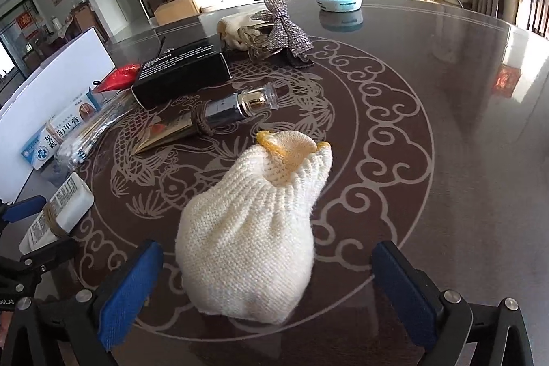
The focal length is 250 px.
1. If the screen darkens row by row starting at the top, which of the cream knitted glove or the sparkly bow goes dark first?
the sparkly bow
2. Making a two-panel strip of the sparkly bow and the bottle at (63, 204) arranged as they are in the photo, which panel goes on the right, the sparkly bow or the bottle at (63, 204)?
the sparkly bow
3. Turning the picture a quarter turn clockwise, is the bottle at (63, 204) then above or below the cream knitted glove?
above
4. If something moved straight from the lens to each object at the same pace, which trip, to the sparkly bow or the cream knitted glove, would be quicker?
the cream knitted glove
